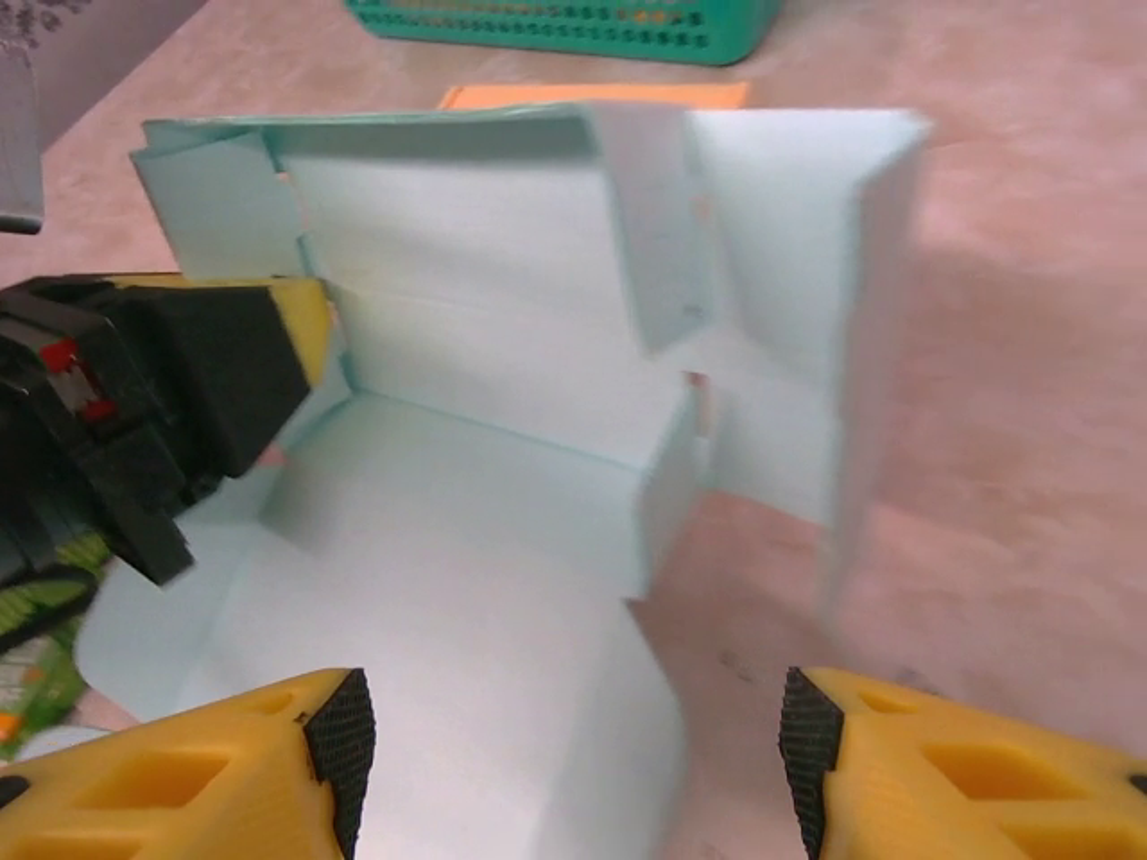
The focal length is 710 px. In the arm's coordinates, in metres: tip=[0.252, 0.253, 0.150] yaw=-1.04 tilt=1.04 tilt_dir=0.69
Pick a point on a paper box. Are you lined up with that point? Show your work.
Paper box: at (671, 294)
Spot straight below the gripper: (703, 799)
Gap right in the image ≈ 0.017 m, after correcting for the viewing angle (in raw pixels, the point is left of the landing spot)
Gap up in the image ≈ 0.082 m
Image right, in the arm's axes = (cos(yaw), sin(yaw)) = (cos(-1.04), sin(-1.04)) = (0.506, -0.862)
Image up, in the arm's axes = (-sin(yaw), cos(yaw)) = (0.862, 0.506)
Move = gap right × image right + gap up × image up = 0.017 × (0.506, -0.862) + 0.082 × (0.862, 0.506) = (0.079, 0.027) m
New position = tip + move = (0.252, 0.253) + (0.079, 0.027) = (0.331, 0.280) m
Length of the move = √(0.079² + 0.027²) = 0.083 m
Lined up (within 0.02 m)? 0.083 ≥ 0.02, so no
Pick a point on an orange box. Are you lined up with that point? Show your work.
Orange box: at (719, 94)
Spot straight below the gripper: (703, 799)
Gap right in the image ≈ 0.041 m
Gap up in the image ≈ 0.265 m
Image right, in the arm's axes = (cos(yaw), sin(yaw)) = (cos(-1.04), sin(-1.04)) = (0.506, -0.862)
Image up, in the arm's axes = (-sin(yaw), cos(yaw)) = (0.862, 0.506)
Move = gap right × image right + gap up × image up = 0.041 × (0.506, -0.862) + 0.265 × (0.862, 0.506) = (0.249, 0.099) m
New position = tip + move = (0.252, 0.253) + (0.249, 0.099) = (0.501, 0.352) m
Length of the move = √(0.249² + 0.099²) = 0.268 m
Lined up (within 0.02 m)? 0.268 ≥ 0.02, so no
